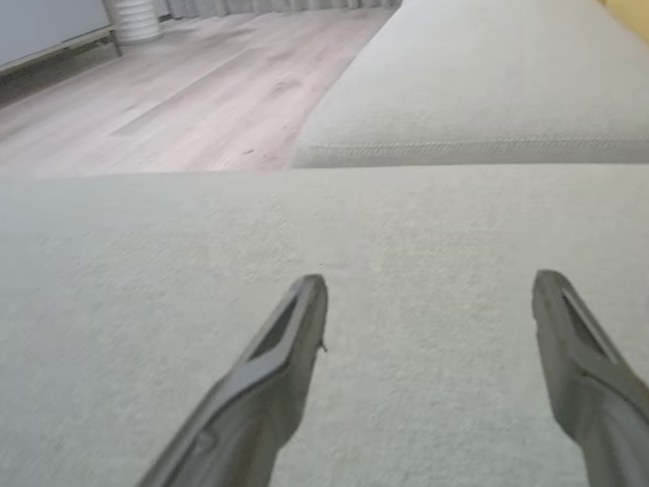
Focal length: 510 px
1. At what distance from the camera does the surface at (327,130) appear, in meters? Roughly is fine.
0.66
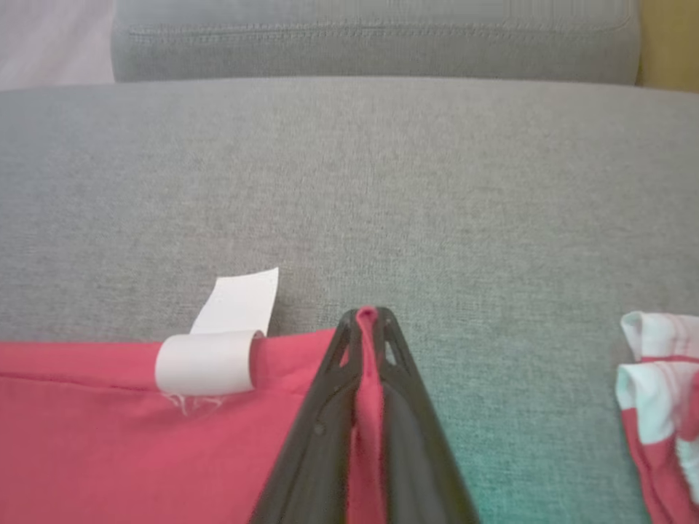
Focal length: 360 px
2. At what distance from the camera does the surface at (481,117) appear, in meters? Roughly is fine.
0.21
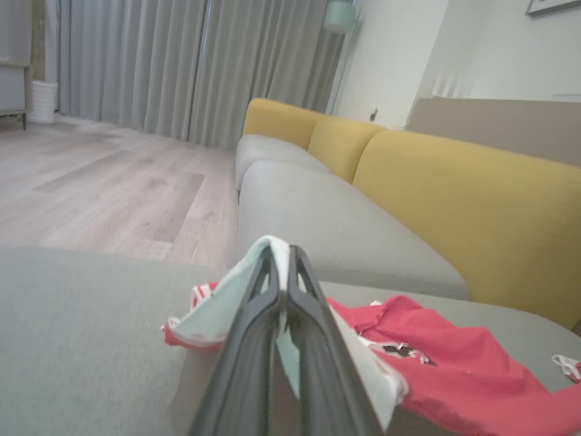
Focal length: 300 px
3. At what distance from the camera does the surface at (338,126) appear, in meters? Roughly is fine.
2.13
